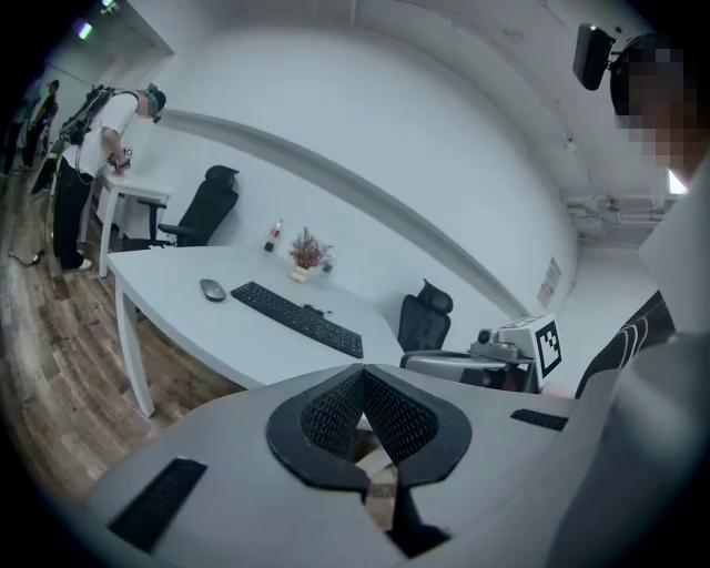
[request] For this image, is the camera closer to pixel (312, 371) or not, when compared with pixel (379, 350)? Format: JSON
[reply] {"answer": true}
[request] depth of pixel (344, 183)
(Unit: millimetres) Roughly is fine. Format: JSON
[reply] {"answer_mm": 1095}
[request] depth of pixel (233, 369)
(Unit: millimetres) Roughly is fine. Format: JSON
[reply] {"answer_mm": 235}
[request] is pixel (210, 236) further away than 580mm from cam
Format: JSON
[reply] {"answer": true}
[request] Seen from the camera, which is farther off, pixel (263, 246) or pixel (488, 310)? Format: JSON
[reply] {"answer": "pixel (488, 310)"}
